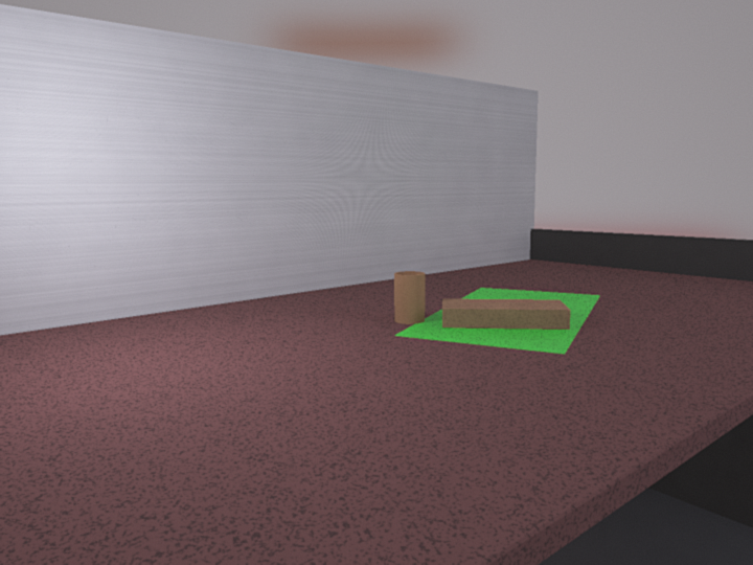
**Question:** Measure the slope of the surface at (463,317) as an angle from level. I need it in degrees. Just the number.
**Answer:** 90

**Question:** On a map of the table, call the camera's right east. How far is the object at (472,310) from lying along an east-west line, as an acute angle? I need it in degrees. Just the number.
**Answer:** 6

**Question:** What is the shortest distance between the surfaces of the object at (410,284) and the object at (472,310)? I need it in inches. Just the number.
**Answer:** 1.3

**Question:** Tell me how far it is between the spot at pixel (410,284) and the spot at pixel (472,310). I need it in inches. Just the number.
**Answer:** 4.7

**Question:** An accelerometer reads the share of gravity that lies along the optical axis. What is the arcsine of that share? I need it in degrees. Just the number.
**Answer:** 9

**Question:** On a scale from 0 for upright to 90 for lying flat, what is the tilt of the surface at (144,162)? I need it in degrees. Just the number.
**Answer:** 0

